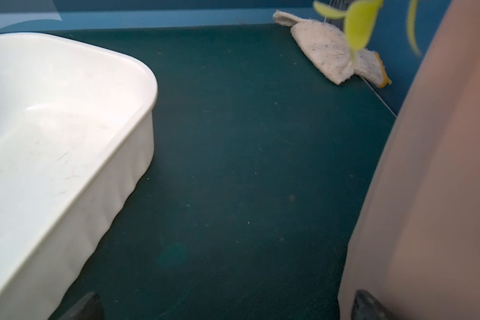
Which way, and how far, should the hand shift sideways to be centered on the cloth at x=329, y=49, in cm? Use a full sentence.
The off-center distance of the cloth at x=329, y=49 from the gripper centerline is 14 cm right.
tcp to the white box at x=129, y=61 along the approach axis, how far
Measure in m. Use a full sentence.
Looking down the gripper's axis, the fingertips are behind the white box at x=129, y=61 by 0.17 m.
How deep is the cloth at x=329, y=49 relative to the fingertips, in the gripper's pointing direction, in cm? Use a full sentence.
The along-axis distance from the fingertips to the cloth at x=329, y=49 works out to 33 cm.
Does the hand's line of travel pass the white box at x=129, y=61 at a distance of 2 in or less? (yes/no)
no
